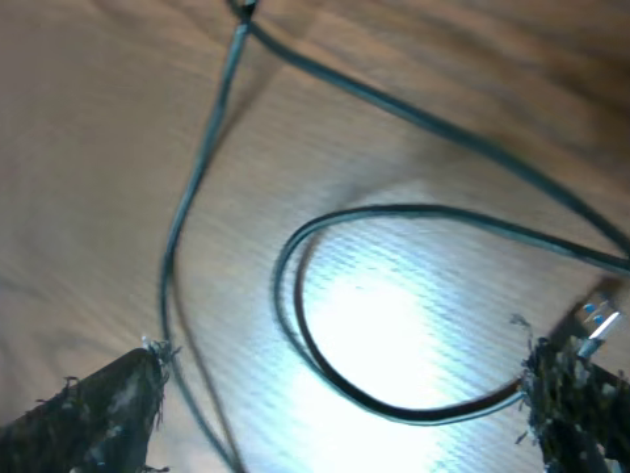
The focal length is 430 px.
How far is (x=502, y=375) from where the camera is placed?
0.561ft

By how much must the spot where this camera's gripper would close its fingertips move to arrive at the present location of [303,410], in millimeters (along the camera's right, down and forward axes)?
(-9, 53, 120)

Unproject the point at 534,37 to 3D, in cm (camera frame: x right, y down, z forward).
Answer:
(7.9, -7.2, 14.9)

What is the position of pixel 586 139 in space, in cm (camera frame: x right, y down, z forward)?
(9.7, -3.4, 14.7)

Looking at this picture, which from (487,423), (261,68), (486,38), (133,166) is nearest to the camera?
(486,38)

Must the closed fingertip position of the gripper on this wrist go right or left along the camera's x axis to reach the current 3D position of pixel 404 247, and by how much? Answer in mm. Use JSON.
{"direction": "right", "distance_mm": 35}

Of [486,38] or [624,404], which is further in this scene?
[486,38]

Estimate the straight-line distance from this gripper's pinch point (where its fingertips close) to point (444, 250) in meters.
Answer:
0.10

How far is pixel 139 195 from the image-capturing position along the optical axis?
0.24 m

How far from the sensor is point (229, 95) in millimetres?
206

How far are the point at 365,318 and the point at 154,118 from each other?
151mm

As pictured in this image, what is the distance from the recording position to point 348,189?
0.19m

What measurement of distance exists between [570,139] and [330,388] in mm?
149

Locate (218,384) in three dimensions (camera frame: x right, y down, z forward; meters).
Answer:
(-0.053, 0.081, 0.236)

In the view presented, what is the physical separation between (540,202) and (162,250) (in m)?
0.19

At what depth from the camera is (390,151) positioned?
17.7cm

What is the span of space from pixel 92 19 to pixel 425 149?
0.20 meters

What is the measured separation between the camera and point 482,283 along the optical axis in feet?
0.56

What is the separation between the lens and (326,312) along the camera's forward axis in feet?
0.66

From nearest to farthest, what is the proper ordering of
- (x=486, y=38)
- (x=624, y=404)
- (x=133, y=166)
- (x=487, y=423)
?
1. (x=624, y=404)
2. (x=486, y=38)
3. (x=487, y=423)
4. (x=133, y=166)

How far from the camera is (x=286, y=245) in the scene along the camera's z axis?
205 millimetres

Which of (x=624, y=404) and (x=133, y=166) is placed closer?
(x=624, y=404)

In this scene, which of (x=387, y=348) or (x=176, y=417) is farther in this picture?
(x=176, y=417)

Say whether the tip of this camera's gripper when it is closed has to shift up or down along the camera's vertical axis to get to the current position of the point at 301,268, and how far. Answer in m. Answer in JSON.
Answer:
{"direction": "up", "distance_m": 0.019}

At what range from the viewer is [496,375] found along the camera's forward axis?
0.564 ft

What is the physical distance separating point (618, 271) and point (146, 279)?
229 millimetres

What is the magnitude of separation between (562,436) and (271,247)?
14.9cm
